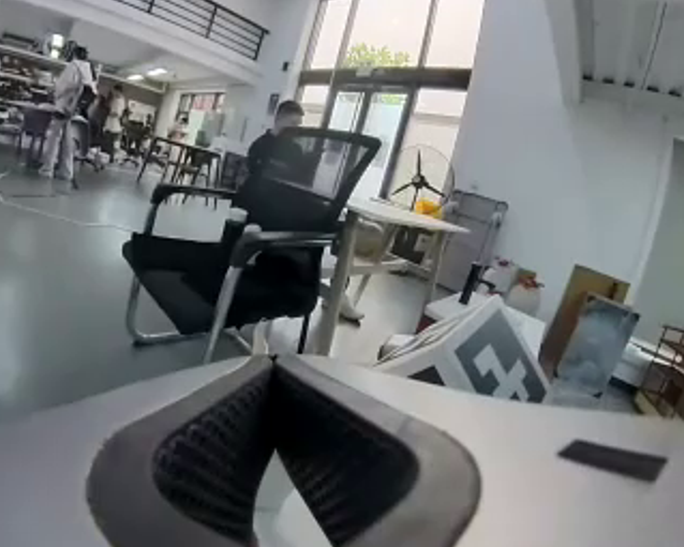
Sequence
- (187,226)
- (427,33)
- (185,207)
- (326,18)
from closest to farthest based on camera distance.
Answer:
(187,226) < (185,207) < (427,33) < (326,18)

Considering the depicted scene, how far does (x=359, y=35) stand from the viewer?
437.2 cm

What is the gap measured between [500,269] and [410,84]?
274.6 centimetres

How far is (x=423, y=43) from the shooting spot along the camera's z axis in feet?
12.569

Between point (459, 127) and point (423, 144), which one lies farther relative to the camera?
point (423, 144)

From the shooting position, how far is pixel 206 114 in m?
5.295

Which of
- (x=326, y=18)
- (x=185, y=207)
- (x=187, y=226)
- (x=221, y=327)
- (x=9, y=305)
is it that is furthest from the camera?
(x=326, y=18)

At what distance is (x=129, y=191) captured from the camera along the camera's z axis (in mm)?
3091

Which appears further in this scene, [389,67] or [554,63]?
[389,67]

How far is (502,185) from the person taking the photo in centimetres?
339.2

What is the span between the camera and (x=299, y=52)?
4.706 metres

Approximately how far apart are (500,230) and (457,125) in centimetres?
143.5

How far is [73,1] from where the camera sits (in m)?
2.507

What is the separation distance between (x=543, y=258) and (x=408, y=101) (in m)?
2.636

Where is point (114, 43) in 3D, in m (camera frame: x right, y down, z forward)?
(-3.699, -3.719, 3.616)

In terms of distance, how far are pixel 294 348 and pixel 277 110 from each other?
1.470 metres

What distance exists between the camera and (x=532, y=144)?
10.344 feet

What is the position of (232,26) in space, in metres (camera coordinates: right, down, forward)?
(-1.848, -4.437, 4.520)

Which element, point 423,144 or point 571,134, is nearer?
point 571,134

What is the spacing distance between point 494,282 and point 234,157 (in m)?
4.436

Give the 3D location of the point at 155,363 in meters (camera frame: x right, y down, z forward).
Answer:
(-0.645, 0.351, 1.051)

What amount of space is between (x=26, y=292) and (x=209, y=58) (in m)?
5.240

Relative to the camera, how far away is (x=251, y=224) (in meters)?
1.051
